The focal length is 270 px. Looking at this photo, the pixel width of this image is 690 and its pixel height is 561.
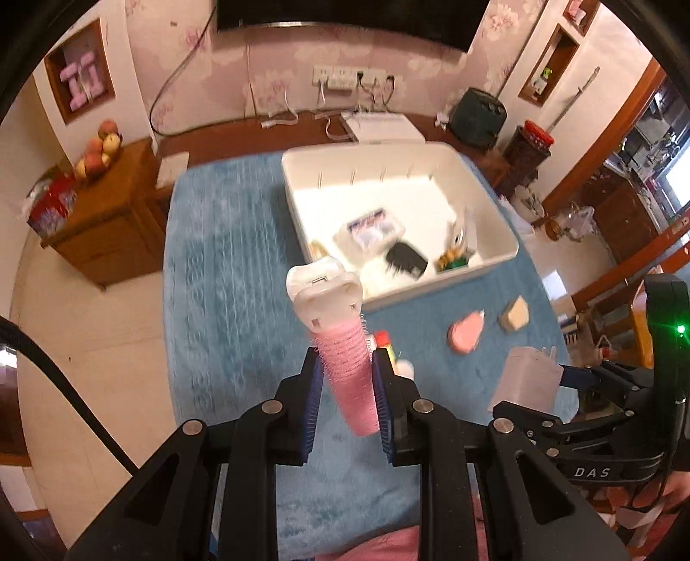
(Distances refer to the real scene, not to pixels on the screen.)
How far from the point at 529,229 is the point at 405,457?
5.112 ft

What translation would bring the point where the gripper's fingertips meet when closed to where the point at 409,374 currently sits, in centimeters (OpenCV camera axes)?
(7.7, 6.8, 17.1)

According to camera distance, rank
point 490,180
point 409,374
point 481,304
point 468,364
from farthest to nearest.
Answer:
point 490,180 > point 481,304 > point 468,364 > point 409,374

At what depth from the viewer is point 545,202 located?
1.38 m

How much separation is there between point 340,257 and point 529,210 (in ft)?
5.18

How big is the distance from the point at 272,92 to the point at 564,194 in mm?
1777

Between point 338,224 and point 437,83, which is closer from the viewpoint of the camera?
point 338,224

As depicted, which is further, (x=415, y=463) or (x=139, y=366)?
(x=139, y=366)

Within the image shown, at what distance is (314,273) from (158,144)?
1266 mm

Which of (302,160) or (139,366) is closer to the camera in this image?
(302,160)

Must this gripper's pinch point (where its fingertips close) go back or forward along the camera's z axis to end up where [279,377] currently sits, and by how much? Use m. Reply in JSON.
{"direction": "forward", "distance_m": 0.170}

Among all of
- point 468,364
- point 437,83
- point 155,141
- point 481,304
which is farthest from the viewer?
point 437,83

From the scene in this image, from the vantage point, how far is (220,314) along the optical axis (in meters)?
0.32

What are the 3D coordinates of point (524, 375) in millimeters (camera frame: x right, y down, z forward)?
(128, 62, 152)

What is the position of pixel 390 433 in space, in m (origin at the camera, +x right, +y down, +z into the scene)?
(0.013, 0.043, 0.070)

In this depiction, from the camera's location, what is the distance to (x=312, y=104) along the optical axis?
3.276 feet

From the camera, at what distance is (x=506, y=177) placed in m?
1.26

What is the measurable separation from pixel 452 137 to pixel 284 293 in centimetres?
128.3

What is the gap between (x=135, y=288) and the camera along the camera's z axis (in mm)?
932

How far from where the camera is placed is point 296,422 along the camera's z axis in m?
0.07

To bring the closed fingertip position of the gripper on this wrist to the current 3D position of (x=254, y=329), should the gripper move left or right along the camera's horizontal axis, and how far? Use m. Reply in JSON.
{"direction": "left", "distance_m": 0.115}

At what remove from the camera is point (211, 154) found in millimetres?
832

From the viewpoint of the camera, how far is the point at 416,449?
62 millimetres

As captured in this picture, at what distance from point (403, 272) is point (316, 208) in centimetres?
16.9

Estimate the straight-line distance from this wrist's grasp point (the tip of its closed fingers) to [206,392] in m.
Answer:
0.24

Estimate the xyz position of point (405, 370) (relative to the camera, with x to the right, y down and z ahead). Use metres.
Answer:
(0.071, 0.097, 0.301)

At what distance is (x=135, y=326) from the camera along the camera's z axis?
87.6 centimetres
